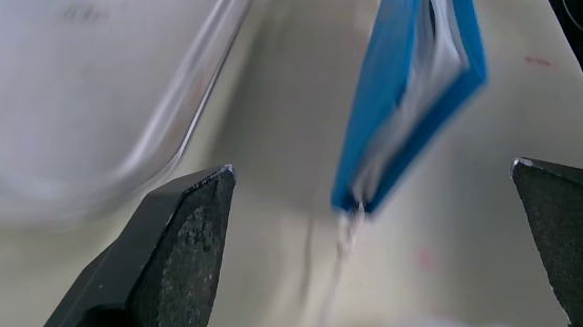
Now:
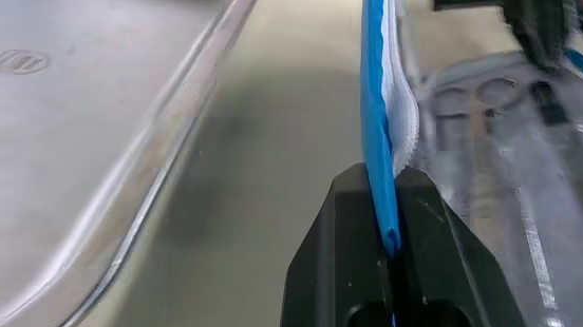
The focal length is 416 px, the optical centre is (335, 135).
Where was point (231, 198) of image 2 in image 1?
[252, 117]
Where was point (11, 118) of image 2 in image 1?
[88, 55]
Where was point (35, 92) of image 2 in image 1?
[102, 35]
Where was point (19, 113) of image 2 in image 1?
[93, 51]
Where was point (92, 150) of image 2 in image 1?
[151, 80]
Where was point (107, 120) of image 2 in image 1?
[158, 59]
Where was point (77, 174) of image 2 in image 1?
[143, 96]
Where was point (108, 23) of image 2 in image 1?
out of view
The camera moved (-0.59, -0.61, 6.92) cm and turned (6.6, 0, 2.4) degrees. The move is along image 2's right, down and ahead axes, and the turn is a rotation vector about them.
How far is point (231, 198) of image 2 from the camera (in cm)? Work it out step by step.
Same point in image 1: (252, 117)
Lens distortion: small
With the camera's turn undone = (252, 117) rotated by (-6.6, 0, -2.4) degrees = (252, 168)
Parallax in y = 168 - 198 = -30 px
Pixels from centre = 168 - 135 = 33 px
Depth = (focal length * move down - pixels from centre * move ahead) / parallax = (416 * (-0.61) - 33 * 6.92) / (-30) = (-253.76 - 228.36) / (-30) = -482.12 / (-30) = 16.1 cm
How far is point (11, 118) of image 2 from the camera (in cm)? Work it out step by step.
Same point in image 1: (88, 55)
Lens distortion: too large to triangulate
Depth by eye ≈ 18.1 cm
